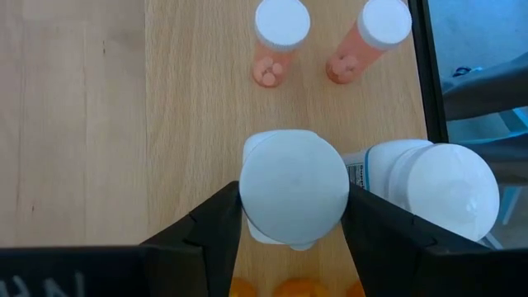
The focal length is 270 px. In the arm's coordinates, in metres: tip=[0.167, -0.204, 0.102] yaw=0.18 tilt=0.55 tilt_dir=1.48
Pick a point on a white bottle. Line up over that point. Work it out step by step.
White bottle: at (293, 186)
Going straight down, the gripper lands at: (291, 197)
Gap right in the image: about -0.004 m
Gap up in the image: about 0.004 m
Image right, in the arm's axes = (cos(yaw), sin(yaw)) = (cos(0.18), sin(0.18)) = (0.984, 0.179)
Image up, in the arm's axes = (-sin(yaw), cos(yaw)) = (-0.179, 0.984)
Move = gap right * image right + gap up * image up = -0.004 * (0.984, 0.179) + 0.004 * (-0.179, 0.984) = (-0.005, 0.003) m
New position = tip + move = (0.167, -0.204) + (-0.005, 0.003) = (0.162, -0.201) m
Distance to move = sqrt((-0.005)^2 + 0.003^2) = 0.006 m
Lined up already (within 0.02 m)? 0.006 < 0.02, so yes
